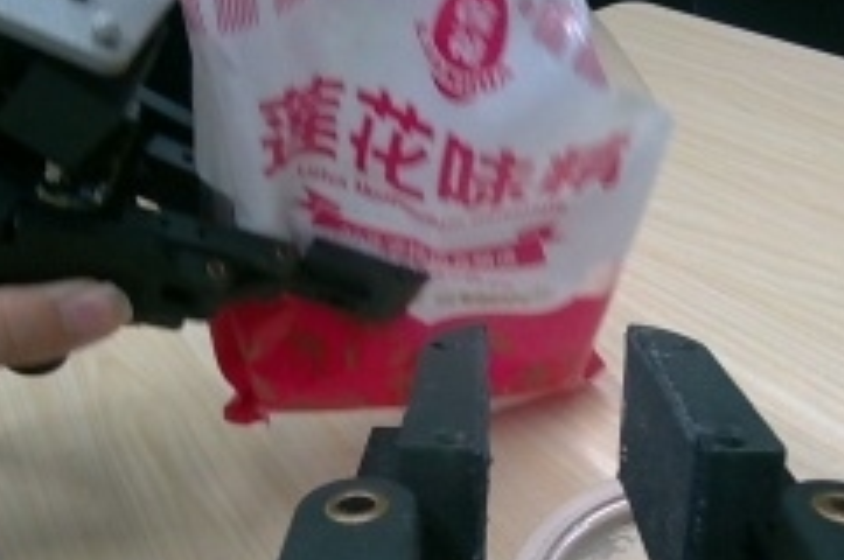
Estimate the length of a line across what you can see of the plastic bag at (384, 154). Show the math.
True size ≈ 12.7 cm
Endpoints: (201, 171), (665, 129)
Size in pixels = √((665 - 201)² + (171 - 129)²) = 466 px
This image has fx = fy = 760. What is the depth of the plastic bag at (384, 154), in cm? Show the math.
Depth = focal length × true size / size in pixels = 760 × 12.7 / 466 = 20.7 cm
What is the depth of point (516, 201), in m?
0.218
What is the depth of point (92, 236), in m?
0.188
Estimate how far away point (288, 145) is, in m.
0.198
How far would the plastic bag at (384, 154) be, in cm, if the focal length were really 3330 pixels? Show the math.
Depth = focal length × true size / size in pixels = 3330 × 12.7 / 466 = 90.8 cm
